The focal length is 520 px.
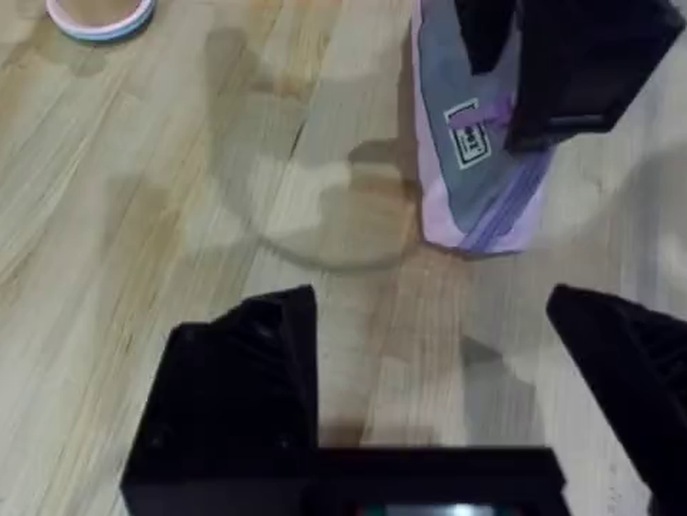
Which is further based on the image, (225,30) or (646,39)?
(225,30)

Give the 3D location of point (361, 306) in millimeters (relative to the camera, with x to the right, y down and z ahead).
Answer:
(11, 30, 324)

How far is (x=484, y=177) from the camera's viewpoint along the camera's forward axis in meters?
0.290

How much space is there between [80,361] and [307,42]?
0.280m

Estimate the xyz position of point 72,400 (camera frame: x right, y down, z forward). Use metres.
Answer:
(-0.155, 0.081, 0.289)

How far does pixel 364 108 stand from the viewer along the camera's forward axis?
0.382m

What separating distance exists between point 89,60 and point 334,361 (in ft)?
0.948

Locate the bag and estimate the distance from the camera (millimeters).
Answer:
(470,194), 298 millimeters

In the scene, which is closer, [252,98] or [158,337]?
[158,337]

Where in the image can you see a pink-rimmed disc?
[102, 15]

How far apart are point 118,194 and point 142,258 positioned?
51 mm

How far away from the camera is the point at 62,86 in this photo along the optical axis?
14.65 inches

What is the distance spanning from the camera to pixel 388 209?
0.351 m

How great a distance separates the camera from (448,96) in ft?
1.046

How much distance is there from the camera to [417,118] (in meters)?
0.359

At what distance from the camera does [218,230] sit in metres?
0.337

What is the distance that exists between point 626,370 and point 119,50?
1.280 feet

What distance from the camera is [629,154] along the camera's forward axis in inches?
15.04

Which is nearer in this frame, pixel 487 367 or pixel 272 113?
pixel 487 367
